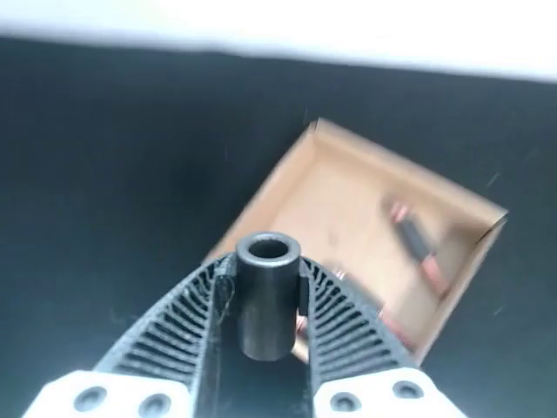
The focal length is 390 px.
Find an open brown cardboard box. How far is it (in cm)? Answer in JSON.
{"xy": [344, 196], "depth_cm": 36.1}
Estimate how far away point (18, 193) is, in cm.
43.5
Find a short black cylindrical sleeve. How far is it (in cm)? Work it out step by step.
Pixel: (267, 300)
Edges: (266, 231), (273, 360)
Span in the image = sqrt((273 - 266)**2 + (360 - 231)**2) = 129 px
Real span ~ 4.3 cm
Depth = focal length * real span / span in the image = 390 * 4.3 / 129 = 13.0 cm
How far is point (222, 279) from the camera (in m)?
0.12
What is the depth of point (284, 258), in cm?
11.9
